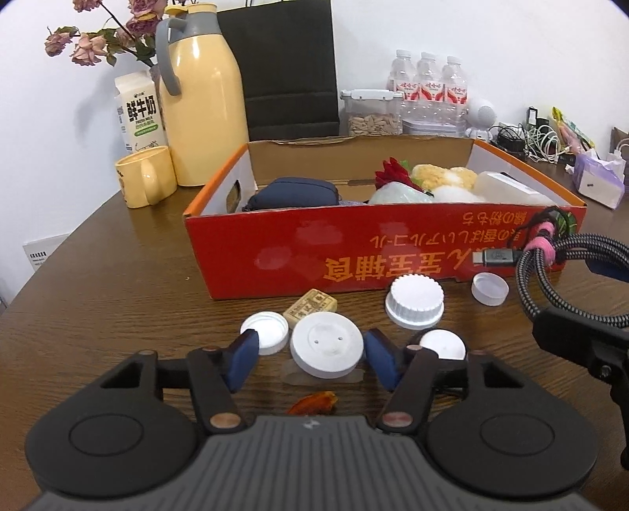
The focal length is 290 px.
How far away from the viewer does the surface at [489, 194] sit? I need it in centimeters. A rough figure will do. It's about 23 centimeters away.
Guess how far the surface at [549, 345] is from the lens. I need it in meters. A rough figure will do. The depth is 0.08 meters.
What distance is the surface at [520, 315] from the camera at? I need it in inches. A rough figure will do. 7 inches.
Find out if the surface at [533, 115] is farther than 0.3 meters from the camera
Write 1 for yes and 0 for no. 1
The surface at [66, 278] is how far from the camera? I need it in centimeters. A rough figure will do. I'd say 26 centimeters.
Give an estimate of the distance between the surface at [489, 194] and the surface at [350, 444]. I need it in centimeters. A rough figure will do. 26 centimeters
